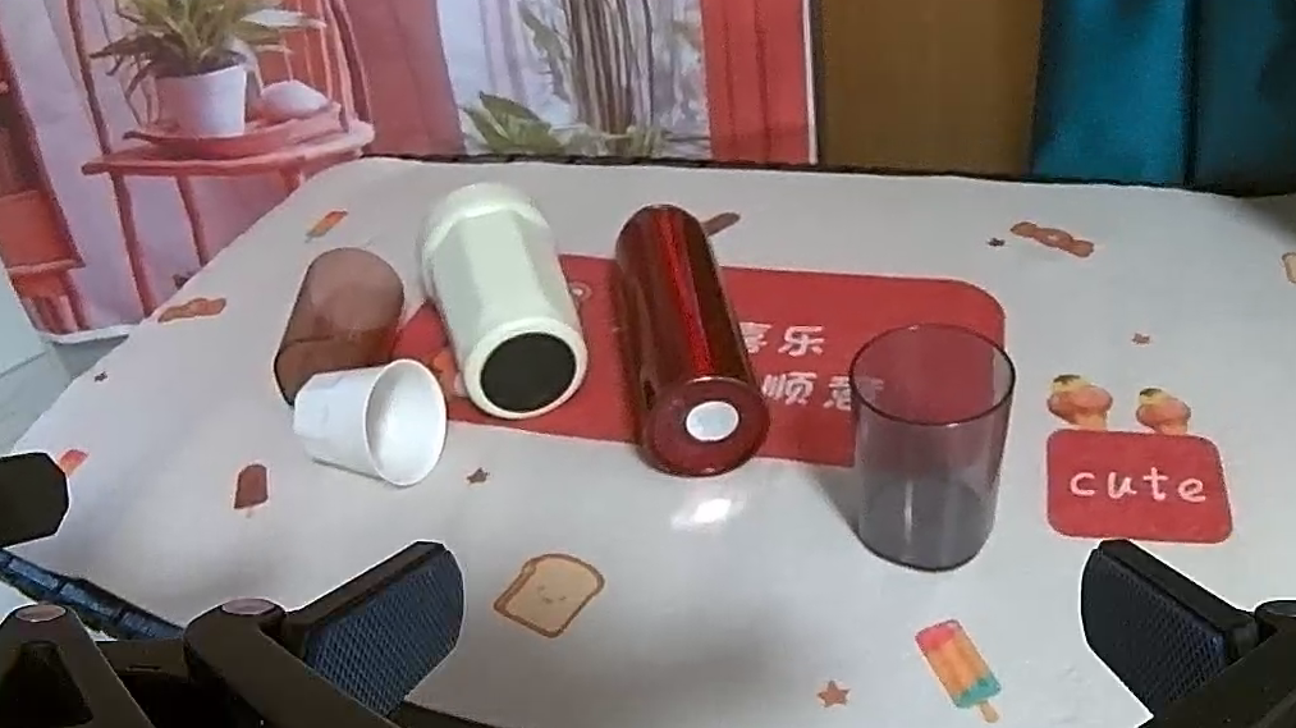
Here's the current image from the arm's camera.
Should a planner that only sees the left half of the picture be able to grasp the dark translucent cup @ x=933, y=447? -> No.
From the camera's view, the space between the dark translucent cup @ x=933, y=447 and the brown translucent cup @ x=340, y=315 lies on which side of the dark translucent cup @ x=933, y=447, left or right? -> Left.
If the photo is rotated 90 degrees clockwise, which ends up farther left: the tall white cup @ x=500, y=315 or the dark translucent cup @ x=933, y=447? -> The dark translucent cup.
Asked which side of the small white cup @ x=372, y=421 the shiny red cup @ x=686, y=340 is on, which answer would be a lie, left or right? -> Left.
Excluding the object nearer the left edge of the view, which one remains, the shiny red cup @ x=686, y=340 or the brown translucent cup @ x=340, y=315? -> The shiny red cup.
